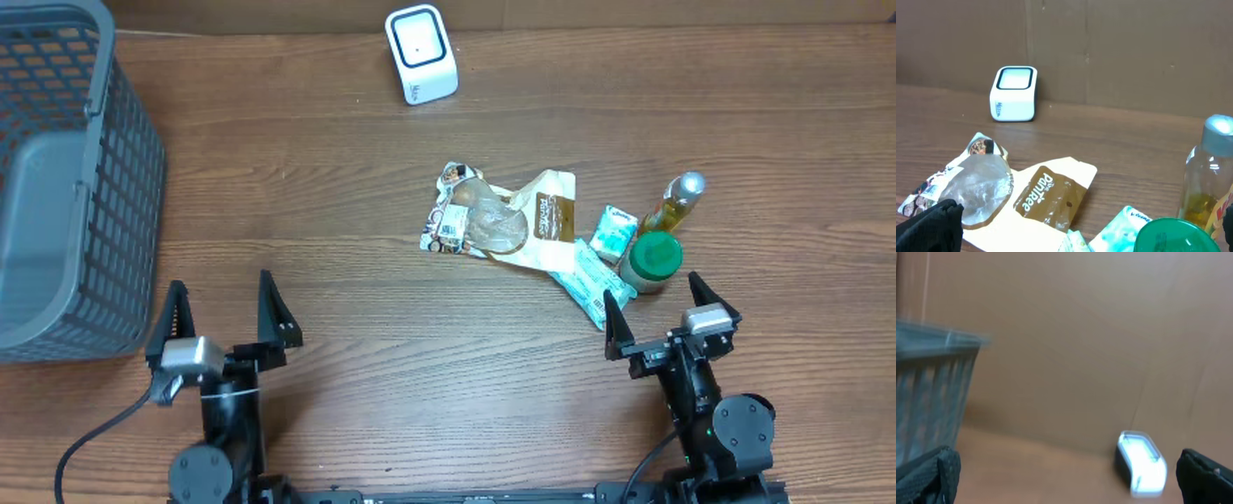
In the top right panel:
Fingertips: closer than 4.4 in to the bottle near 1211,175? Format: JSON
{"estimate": false}
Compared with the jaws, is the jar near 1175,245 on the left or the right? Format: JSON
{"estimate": "right"}
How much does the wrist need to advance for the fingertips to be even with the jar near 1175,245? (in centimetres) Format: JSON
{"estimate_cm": 7.1}
